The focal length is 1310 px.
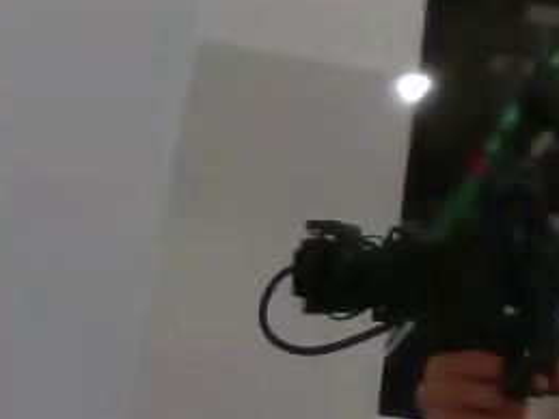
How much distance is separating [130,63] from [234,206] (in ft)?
3.253

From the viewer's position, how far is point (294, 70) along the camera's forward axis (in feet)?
6.592

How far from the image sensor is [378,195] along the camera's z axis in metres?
1.976

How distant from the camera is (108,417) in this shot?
810 mm

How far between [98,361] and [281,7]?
1359 millimetres

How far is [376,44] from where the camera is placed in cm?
213.6

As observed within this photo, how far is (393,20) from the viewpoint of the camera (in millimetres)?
2167

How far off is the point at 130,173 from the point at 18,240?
0.300 ft

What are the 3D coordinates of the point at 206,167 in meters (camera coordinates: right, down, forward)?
(-0.105, -0.061, 1.902)

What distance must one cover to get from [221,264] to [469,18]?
2.757 m

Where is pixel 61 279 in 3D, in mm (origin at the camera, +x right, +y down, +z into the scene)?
(-140, 45, 835)

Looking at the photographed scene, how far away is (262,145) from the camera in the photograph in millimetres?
1951

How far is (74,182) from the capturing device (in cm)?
86.2

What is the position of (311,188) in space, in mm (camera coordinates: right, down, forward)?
(47, -30, 1944)

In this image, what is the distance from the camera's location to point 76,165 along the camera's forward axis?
86.8cm

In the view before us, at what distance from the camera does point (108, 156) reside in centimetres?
87.7
